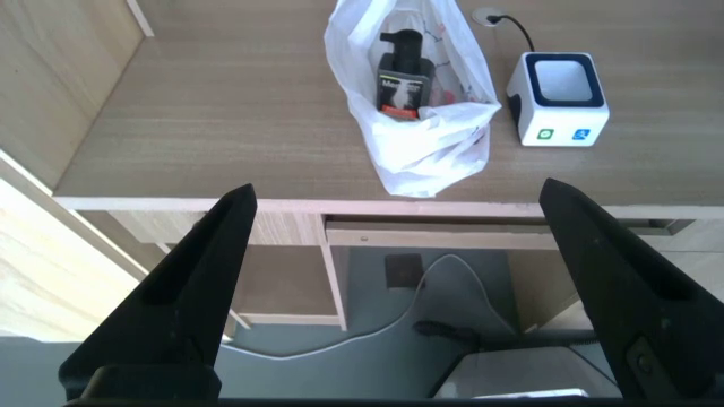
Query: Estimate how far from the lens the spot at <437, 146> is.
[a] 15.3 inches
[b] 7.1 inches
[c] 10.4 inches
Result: a
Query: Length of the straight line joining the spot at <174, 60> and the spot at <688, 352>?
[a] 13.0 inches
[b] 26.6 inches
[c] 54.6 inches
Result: b
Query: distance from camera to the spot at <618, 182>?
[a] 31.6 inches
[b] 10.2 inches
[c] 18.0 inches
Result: c
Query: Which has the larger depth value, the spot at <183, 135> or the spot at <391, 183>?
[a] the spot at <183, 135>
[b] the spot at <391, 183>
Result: a
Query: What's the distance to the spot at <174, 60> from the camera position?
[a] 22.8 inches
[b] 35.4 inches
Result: a
